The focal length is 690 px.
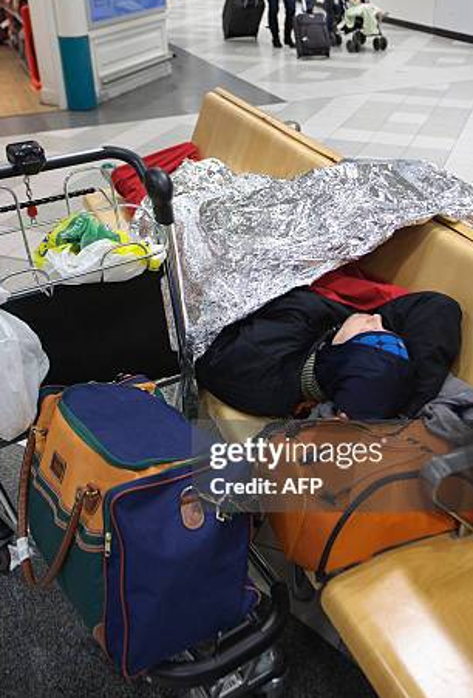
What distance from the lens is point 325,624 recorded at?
1.84m

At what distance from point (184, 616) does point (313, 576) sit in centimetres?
29

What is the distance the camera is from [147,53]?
738 centimetres

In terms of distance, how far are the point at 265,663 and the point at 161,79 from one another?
23.1ft

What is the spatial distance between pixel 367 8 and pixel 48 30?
400cm

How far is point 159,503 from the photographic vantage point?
1.38m

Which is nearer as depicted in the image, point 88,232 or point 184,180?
point 88,232

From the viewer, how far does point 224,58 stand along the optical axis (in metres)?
8.27

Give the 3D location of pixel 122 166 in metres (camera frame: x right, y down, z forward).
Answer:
(-0.53, -0.85, 3.21)

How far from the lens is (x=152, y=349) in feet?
6.63

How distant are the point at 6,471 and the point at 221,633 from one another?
3.79 ft

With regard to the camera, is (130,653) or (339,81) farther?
(339,81)

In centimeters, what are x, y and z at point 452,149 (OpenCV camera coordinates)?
(166, -153, 520)

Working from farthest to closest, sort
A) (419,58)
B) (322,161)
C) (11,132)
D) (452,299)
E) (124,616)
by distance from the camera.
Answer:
(419,58) > (11,132) > (322,161) > (452,299) > (124,616)

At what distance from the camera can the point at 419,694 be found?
1.23 m

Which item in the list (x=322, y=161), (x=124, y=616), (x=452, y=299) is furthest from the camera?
(x=322, y=161)

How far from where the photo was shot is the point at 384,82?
7.11 meters

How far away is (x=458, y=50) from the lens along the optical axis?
8.65 meters

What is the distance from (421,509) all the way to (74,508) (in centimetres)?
72

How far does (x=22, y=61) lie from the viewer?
8704mm

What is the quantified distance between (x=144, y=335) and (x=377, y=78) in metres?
6.28

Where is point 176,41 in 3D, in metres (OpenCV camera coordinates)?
(-0.83, -4.27, 9.44)

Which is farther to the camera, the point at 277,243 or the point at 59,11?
the point at 59,11
